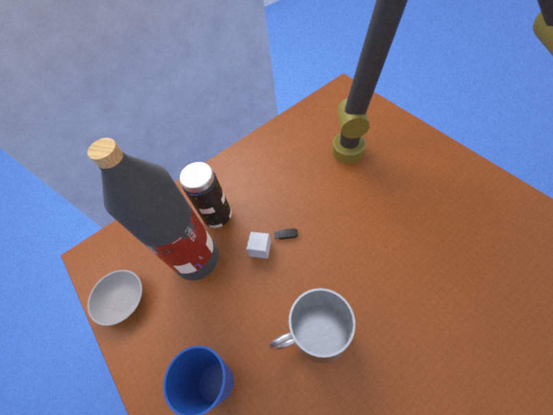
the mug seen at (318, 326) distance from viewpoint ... 50.1 cm
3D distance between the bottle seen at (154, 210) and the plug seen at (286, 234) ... 27.6 cm
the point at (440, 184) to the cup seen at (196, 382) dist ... 57.0 cm
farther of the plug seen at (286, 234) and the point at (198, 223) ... the plug seen at (286, 234)
